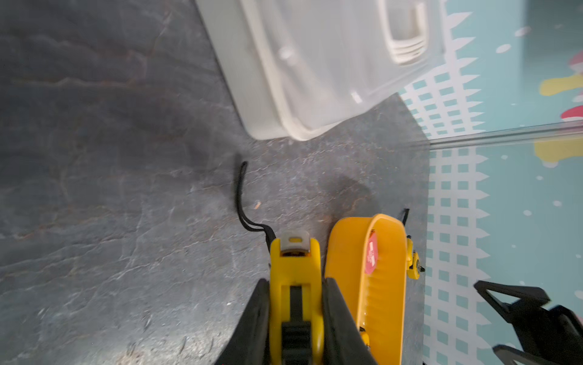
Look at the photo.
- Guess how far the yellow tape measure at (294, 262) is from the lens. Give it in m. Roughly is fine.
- 0.09 metres, roughly.
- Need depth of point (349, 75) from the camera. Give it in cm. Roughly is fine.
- I'd estimate 12 centimetres.
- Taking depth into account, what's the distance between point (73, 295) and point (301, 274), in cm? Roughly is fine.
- Straight line: 15 centimetres.
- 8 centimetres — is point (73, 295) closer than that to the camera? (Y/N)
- N.
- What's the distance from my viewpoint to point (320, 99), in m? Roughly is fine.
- That's 0.13 metres.
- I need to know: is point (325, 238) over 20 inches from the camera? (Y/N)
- N.
